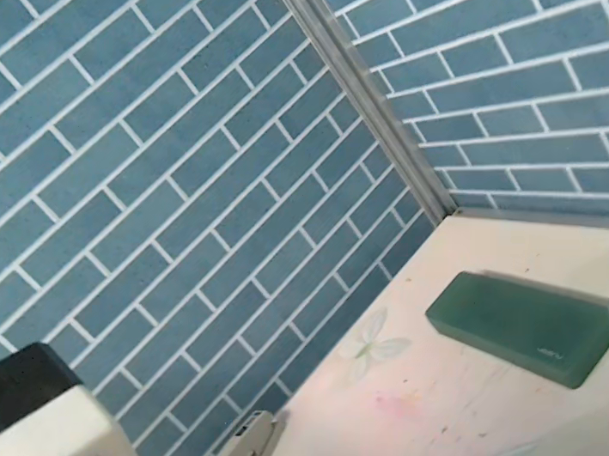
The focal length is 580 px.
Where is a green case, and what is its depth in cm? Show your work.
Pixel: (537, 327)
Endpoints: (506, 360), (536, 287)
Size in the image = √((536 − 506)² + (360 − 287)²) = 79 px
True size ≈ 7.6 cm
Depth = focal length × true size ÷ size in the image = 580 × 7.6 ÷ 79 = 55.8 cm
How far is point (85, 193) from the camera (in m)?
0.66
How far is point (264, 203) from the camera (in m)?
0.75
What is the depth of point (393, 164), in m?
0.82
